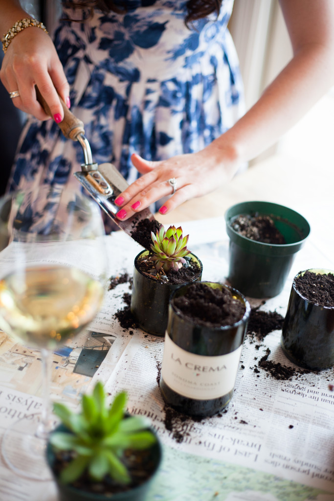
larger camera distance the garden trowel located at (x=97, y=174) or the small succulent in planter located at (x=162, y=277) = garden trowel
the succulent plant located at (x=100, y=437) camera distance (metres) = 0.46
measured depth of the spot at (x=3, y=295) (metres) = 0.50
